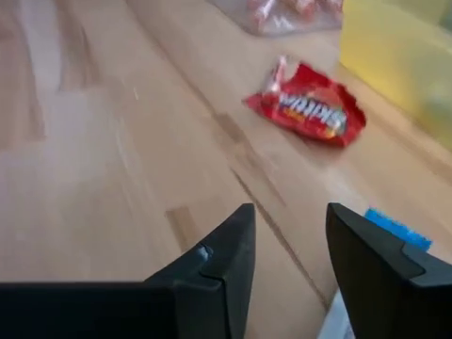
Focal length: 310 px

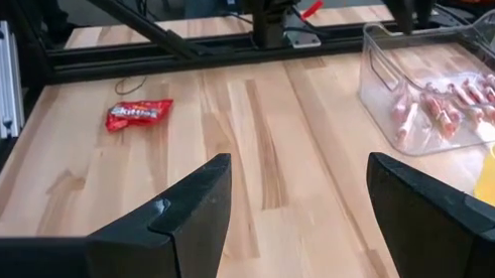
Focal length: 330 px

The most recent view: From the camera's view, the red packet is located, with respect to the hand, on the left.
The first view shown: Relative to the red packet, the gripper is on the left.
